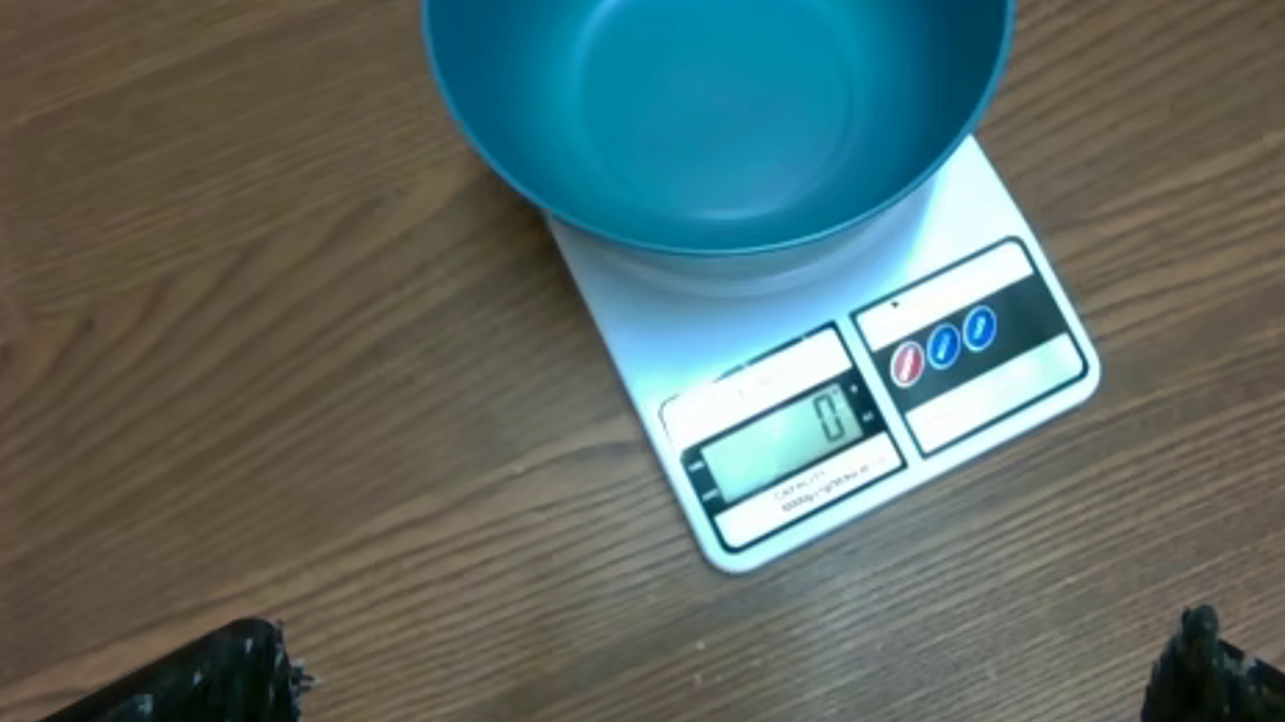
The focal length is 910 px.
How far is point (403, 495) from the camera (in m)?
0.321
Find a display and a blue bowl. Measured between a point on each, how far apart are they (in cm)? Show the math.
Display: at (800, 431), depth ≈ 30.7 cm
Blue bowl: at (720, 18), depth ≈ 32.1 cm
Offset across the image ≈ 14.9 cm
Depth offset = 32.1 − 30.7 = 1.4 cm
Straight-line distance = √(offset across the image² + depth offset²) = √(14.9² + 1.4²) = 15.0 cm
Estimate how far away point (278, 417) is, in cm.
32.8
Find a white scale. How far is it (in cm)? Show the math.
Pixel: (836, 367)
Edge pixels: (635, 405), (1023, 218)
Span in pixels = √((1023 − 635)² + (405 − 218)²) = 431 px
Real span ≈ 15.3 cm
Distance from the camera = focal length × real span ÷ span in pixels = 910 × 15.3 ÷ 431 = 32.3 cm
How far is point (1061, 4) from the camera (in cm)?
37.1
